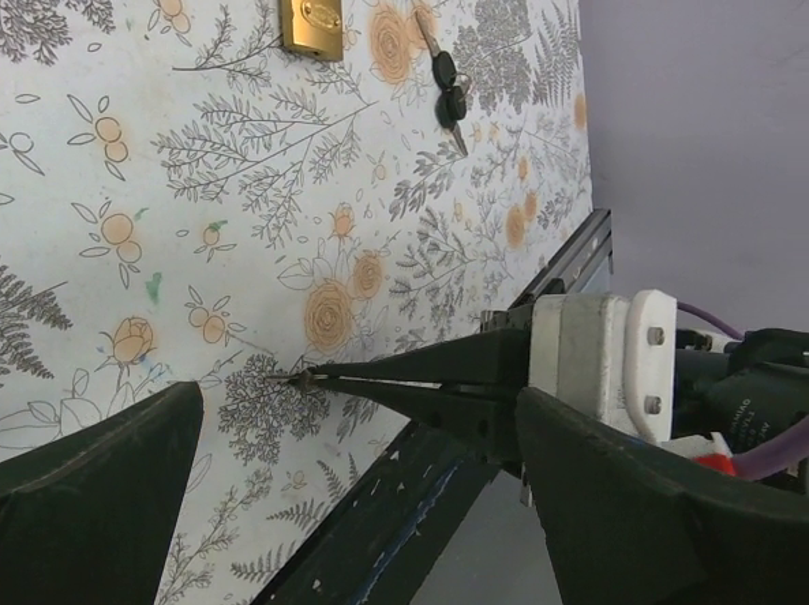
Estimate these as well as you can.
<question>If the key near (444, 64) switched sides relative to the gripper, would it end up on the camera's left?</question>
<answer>Yes</answer>
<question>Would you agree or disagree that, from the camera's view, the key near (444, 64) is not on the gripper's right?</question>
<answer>Disagree</answer>
